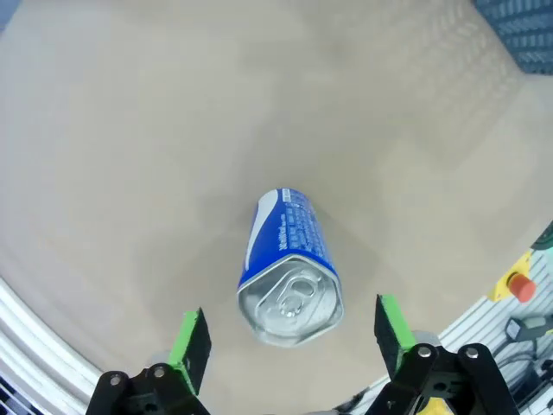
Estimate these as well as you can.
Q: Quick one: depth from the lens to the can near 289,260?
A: 140 millimetres.
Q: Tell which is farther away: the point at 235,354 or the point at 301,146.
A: The point at 235,354.
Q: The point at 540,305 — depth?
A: 494 millimetres.
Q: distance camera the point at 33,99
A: 221 millimetres.
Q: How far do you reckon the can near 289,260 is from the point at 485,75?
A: 261 millimetres.
